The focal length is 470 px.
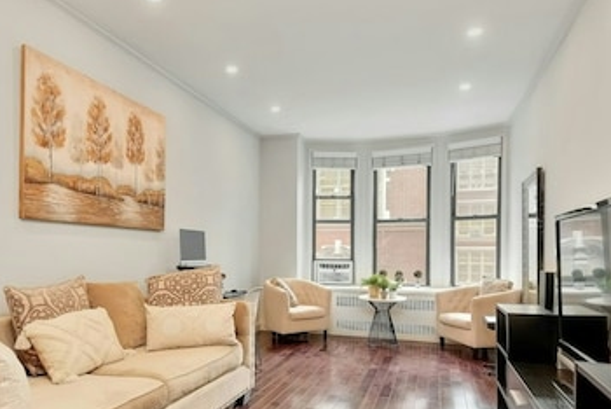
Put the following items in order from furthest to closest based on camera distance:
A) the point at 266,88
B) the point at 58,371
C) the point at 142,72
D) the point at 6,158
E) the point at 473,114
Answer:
1. the point at 473,114
2. the point at 266,88
3. the point at 142,72
4. the point at 6,158
5. the point at 58,371

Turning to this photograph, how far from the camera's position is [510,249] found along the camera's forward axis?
590 centimetres

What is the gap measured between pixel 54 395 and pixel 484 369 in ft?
13.8

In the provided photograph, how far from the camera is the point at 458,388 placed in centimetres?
406

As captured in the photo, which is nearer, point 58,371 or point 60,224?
point 58,371

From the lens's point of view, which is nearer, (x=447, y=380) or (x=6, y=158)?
(x=6, y=158)

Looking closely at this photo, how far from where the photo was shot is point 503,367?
9.79 ft

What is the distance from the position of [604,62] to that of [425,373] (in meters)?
2.96

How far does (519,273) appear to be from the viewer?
205 inches

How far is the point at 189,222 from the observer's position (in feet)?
15.4

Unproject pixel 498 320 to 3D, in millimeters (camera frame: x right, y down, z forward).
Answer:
(1233, 775, 3174)

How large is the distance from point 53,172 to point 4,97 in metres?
0.52

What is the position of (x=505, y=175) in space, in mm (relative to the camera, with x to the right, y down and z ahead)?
(2426, -311, 6270)

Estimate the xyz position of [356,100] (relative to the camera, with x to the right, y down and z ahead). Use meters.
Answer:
(0.52, -1.10, 5.42)

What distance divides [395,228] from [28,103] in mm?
5256

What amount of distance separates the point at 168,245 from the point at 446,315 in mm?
3431

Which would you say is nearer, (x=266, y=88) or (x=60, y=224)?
(x=60, y=224)

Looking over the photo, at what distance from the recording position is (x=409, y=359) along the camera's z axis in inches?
205

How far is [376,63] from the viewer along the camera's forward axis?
4423mm

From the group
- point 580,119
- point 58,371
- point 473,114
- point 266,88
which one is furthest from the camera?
point 473,114

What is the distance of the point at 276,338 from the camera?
6061mm

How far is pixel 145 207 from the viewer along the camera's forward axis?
3.87 m

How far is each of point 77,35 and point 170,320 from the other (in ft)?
6.91
